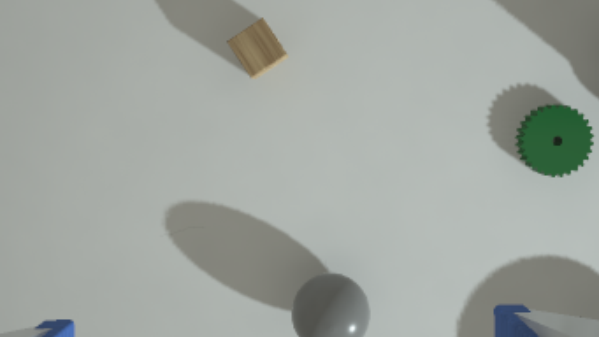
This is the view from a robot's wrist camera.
If I drew a straight line from the block at 257,48 to the ball at 331,313, how long would it be?

18.7 centimeters

camera to the block at 257,48 distance pls

38.8 centimeters

What is the distance between the camera and the gear at 564,144?

40.8 centimeters

camera to the point at 202,297 distance pls

44.5 centimeters

Please give distance of the gear at 564,144 from the point at 320,106.

18.0 centimeters

I'd like the distance from the camera to the ball at 331,313.

38.6 centimeters

